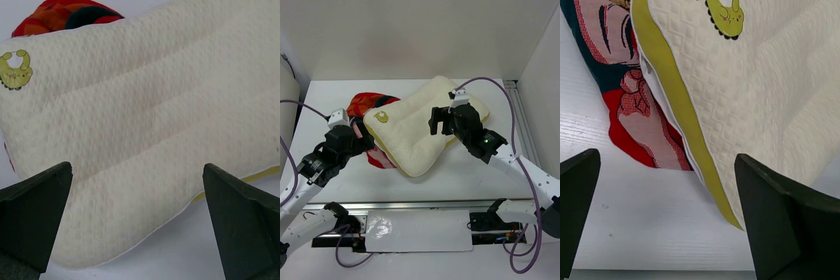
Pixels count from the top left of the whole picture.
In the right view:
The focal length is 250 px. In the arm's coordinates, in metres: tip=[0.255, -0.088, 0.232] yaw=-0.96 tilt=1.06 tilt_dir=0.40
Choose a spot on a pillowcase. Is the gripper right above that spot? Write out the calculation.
Pillowcase: pixel (632, 101)
Spot straight below the gripper: (618, 160)
Gap right in the picture: about 0.013 m
Gap up in the picture: about 0.079 m
Picture right, in the arm's axes = (cos(yaw), sin(yaw)) = (cos(-0.96), sin(-0.96)) = (0.574, -0.819)
Picture up, in the arm's axes = (-sin(yaw), cos(yaw)) = (0.819, 0.574)
Move = gap right * picture right + gap up * picture up = 0.013 * (0.574, -0.819) + 0.079 * (0.819, 0.574) = (0.072, 0.035) m
Goal = tip + move = (0.255, -0.088) + (0.072, 0.035) = (0.327, -0.053) m
Length of the move = sqrt(0.072^2 + 0.035^2) = 0.080 m
Lined up (within 0.02 m)? 0.080 >= 0.02, so no
